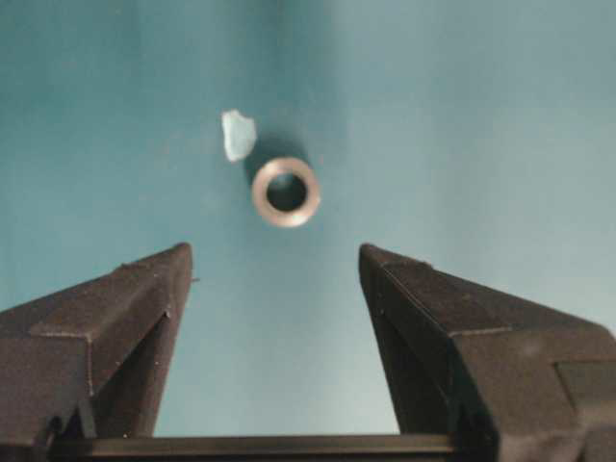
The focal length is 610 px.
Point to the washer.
(286, 191)
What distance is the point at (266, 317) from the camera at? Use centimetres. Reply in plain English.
The depth of the point at (266, 317) is 25.2 cm.
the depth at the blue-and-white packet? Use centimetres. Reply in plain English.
I can't answer that: there isn't a blue-and-white packet in the photo.
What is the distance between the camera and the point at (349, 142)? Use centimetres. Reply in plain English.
The point at (349, 142) sits 24.0 cm from the camera.
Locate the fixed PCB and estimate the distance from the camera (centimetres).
No fixed PCB in view, so I can't say.
